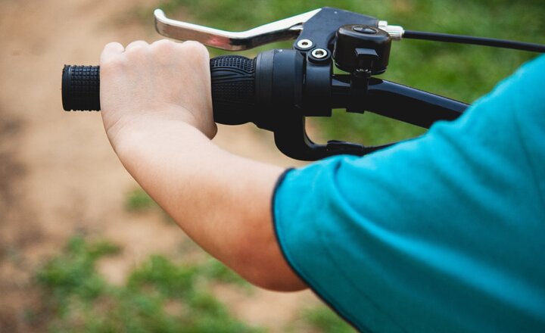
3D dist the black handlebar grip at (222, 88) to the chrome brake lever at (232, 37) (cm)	4
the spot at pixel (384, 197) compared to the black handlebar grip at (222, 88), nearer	spot at pixel (384, 197)
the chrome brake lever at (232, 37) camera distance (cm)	66
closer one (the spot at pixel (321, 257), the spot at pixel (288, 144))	spot at pixel (321, 257)
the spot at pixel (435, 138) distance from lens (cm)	51
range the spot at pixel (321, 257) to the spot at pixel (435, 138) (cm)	8
